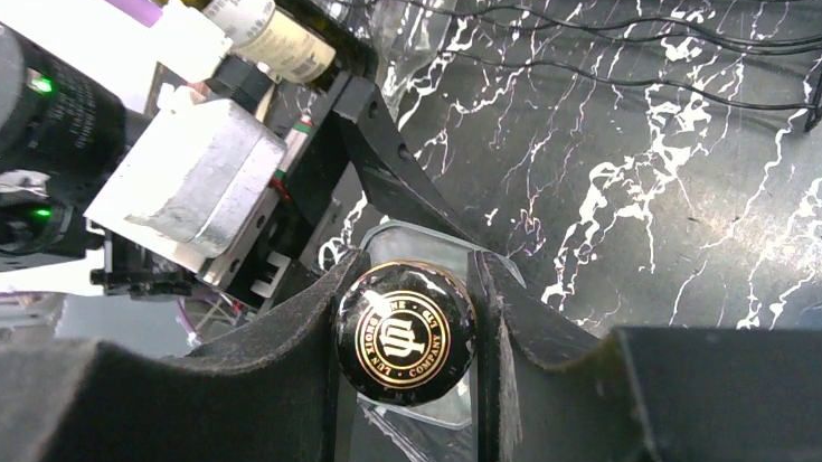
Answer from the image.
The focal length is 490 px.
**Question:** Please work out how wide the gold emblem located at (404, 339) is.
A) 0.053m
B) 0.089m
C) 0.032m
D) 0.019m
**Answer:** D)

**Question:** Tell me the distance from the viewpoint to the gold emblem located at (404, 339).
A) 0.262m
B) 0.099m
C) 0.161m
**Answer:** B)

